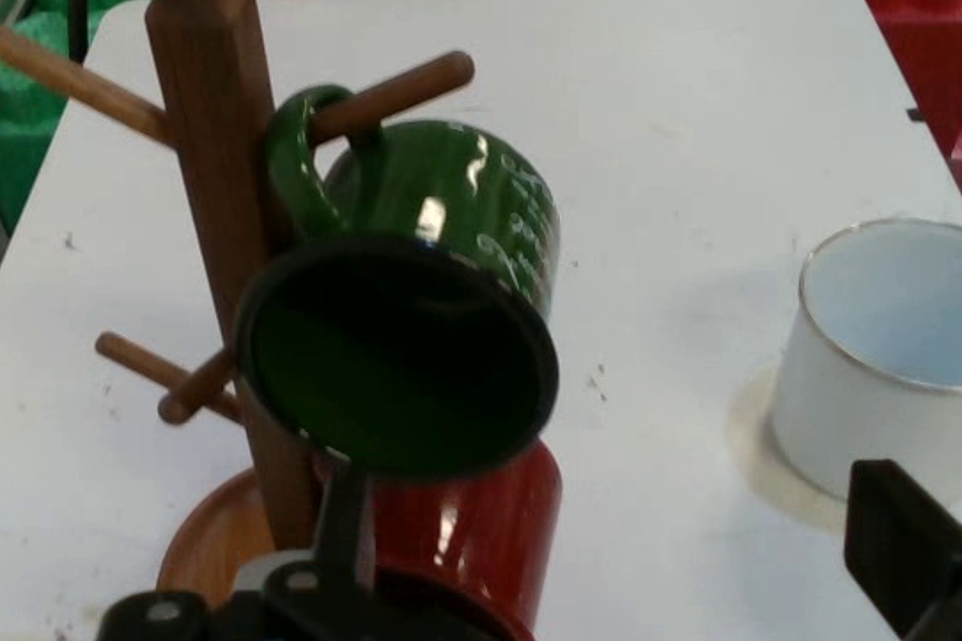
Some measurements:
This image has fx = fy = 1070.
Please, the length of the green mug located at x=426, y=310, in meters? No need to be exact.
It's about 0.11 meters long.
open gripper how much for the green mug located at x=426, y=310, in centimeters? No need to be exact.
Somewhere near 7 centimeters.
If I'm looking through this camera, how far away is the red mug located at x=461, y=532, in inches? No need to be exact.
Its depth is about 15 inches.
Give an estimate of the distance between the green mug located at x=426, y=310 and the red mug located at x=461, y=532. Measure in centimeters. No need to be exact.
They're about 8 centimeters apart.
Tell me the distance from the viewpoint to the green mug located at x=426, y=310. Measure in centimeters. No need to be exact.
It's 36 centimeters away.
